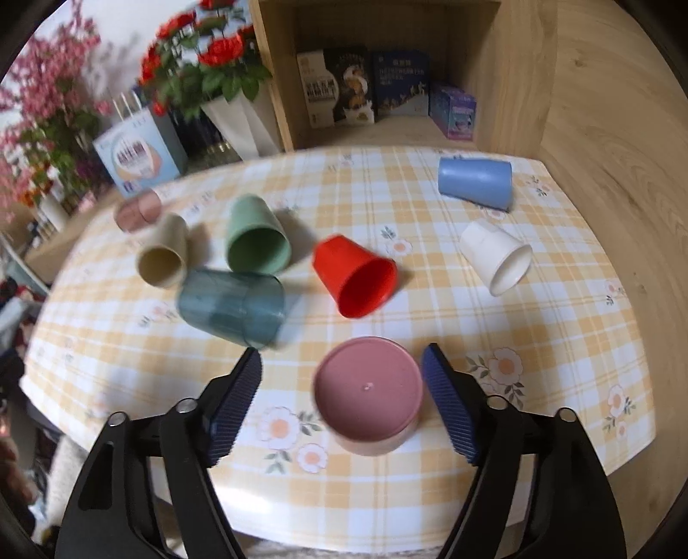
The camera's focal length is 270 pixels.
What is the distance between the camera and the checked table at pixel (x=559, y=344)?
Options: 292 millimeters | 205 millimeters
205 millimeters

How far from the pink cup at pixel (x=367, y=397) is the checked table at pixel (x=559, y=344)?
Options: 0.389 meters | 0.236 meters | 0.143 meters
0.236 meters

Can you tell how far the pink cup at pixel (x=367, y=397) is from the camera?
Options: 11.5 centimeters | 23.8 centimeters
11.5 centimeters

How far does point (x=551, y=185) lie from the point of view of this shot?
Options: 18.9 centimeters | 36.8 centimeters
36.8 centimeters

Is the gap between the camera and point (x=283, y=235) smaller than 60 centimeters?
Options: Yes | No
Yes

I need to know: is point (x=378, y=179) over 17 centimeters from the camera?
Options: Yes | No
Yes

